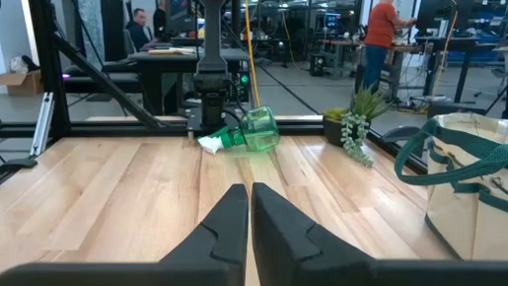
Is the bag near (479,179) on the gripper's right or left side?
right

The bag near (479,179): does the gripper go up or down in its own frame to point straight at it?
down

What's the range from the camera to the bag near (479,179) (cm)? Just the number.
29.3

